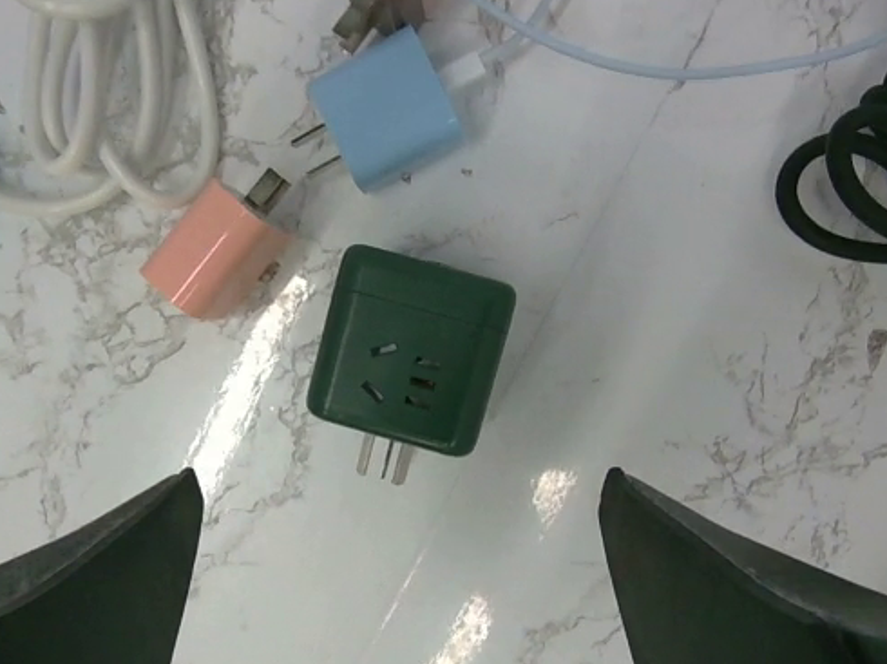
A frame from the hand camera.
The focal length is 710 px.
Query: Starting a slow upward pan at the bottom of the picture, which would a viewer see before the other: the dark green cube plug adapter or the pink plug?
Result: the dark green cube plug adapter
Query: Viewing this image upside down (turned, not mirrored), which side of the dark green cube plug adapter is the pink plug on, right or left?
Result: right
Query: In the camera image, is it false that the pink plug isn't on the blue charger's left?
Result: yes
